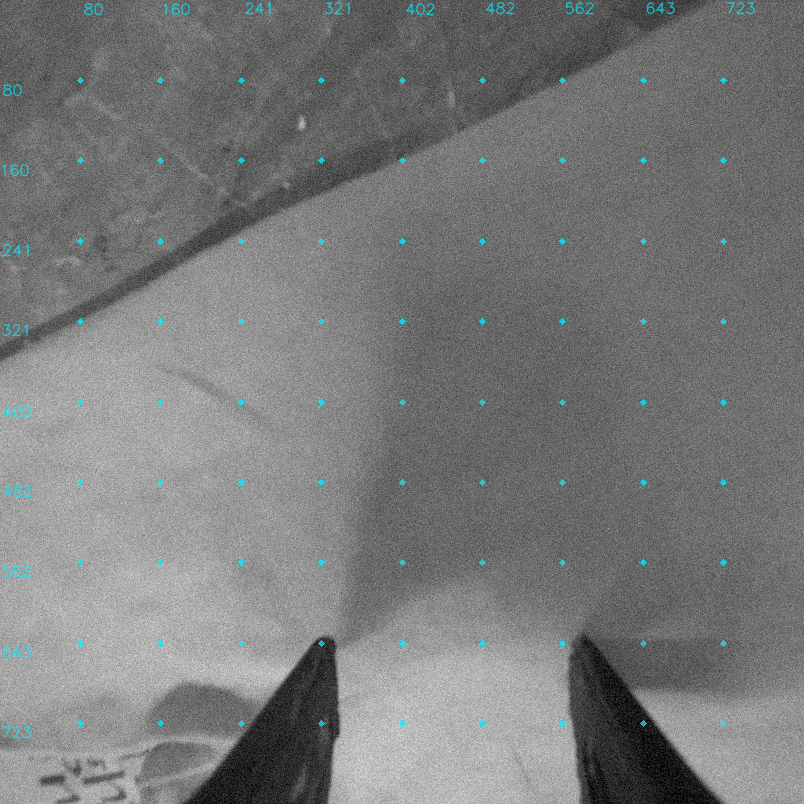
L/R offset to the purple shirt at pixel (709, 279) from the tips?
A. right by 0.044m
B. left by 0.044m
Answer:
A. right by 0.044m
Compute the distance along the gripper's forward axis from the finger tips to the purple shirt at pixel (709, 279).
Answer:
0.014m
